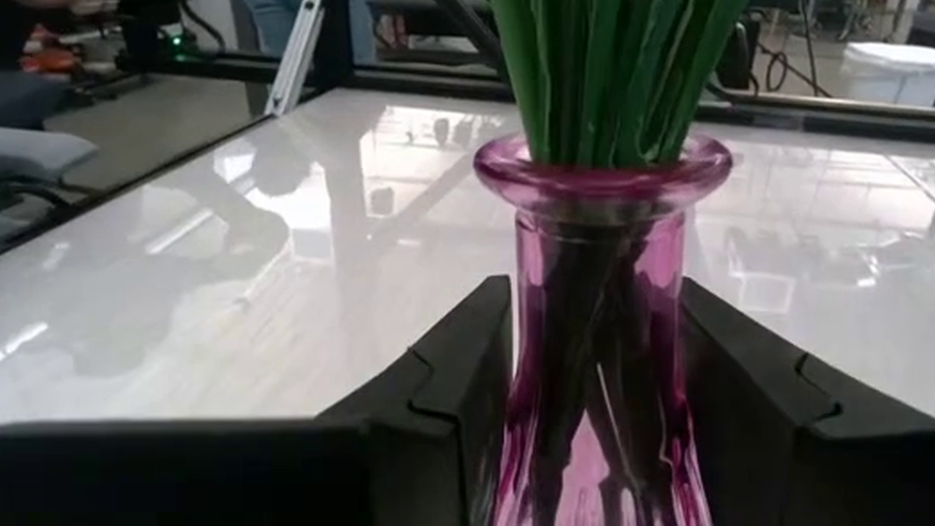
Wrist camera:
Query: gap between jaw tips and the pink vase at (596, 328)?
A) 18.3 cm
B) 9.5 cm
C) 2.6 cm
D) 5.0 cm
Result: C
